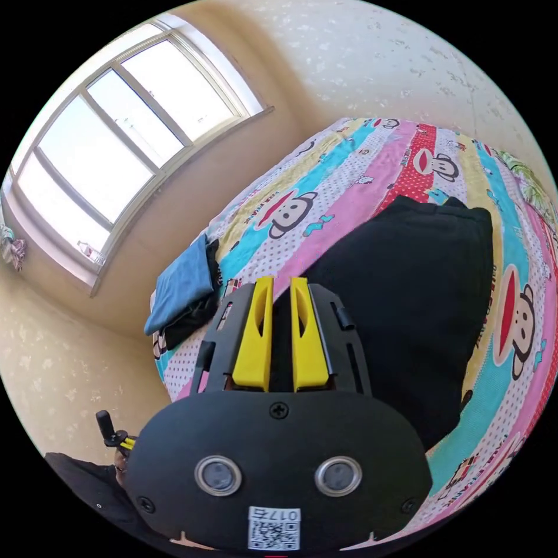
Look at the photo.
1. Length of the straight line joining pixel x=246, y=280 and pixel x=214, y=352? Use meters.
0.321 meters.
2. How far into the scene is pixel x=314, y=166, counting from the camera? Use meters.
0.520 meters.
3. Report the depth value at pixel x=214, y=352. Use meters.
0.067 meters.
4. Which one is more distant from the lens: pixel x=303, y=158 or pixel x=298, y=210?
Pixel x=303, y=158.
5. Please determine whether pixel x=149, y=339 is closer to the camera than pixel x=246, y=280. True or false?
False.
